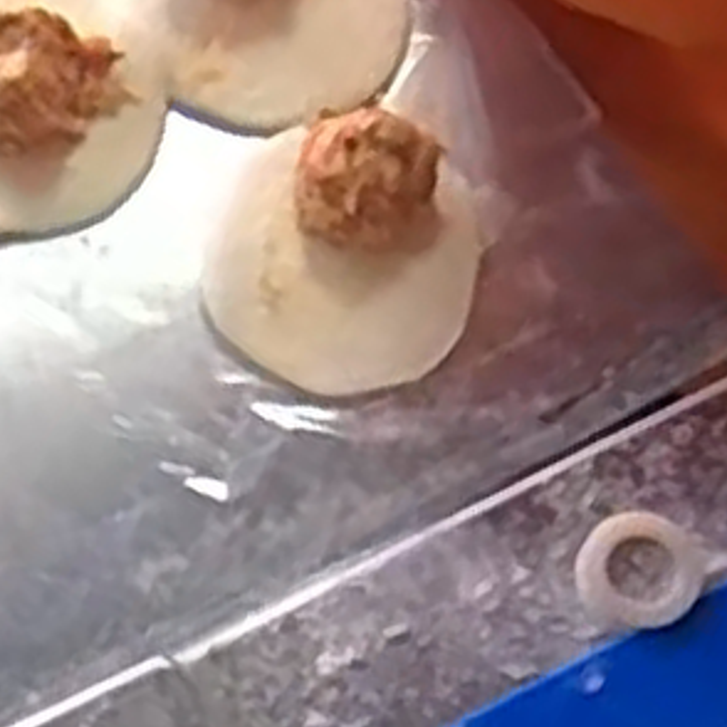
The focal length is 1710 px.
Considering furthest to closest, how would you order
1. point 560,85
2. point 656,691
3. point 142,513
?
point 560,85 > point 142,513 > point 656,691

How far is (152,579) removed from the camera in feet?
1.56

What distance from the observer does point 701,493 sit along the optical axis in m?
0.46

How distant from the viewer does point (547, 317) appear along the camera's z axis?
51.7 cm

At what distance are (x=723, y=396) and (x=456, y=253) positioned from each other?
9.3cm

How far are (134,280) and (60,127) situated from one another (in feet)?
0.18

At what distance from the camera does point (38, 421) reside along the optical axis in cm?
49.4

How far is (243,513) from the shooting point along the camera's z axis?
1.586ft

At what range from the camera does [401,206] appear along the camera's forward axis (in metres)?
0.50

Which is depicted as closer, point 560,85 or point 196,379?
point 196,379

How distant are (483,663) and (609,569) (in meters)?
0.04

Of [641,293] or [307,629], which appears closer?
[307,629]

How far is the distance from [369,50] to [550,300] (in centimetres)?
10.0

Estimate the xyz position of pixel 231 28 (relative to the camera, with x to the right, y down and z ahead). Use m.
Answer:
(-0.043, -0.107, 0.548)

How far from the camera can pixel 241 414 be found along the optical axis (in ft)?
1.63

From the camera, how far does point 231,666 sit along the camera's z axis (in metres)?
0.43

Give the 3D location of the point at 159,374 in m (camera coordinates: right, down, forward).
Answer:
(-0.060, 0.003, 0.502)

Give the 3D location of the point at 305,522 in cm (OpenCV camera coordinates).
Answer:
(-1.7, 4.5, 48.5)

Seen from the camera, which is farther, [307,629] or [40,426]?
[40,426]

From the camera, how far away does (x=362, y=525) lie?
487 millimetres

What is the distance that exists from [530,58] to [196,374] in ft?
0.50

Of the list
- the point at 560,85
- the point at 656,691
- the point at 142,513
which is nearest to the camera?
the point at 656,691

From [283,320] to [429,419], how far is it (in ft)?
0.17
